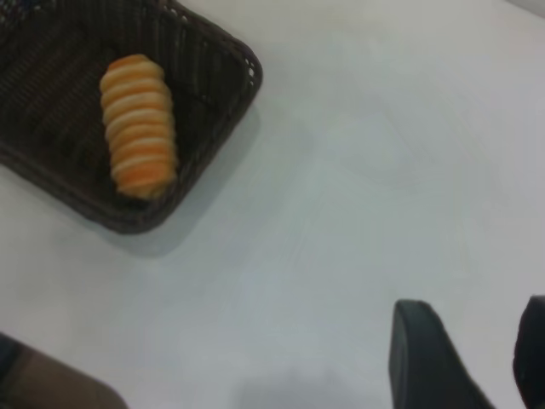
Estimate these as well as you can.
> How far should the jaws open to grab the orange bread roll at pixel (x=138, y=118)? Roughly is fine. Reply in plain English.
My estimate is 0.06 m.
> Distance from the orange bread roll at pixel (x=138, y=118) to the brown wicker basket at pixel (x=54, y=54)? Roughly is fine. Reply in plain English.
Roughly 0.16 m in a straight line.
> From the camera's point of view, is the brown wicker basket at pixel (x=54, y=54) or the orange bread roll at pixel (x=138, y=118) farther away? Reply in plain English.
My answer is the brown wicker basket.
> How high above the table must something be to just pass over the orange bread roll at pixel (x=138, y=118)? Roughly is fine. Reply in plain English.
It reaches 0.07 m.
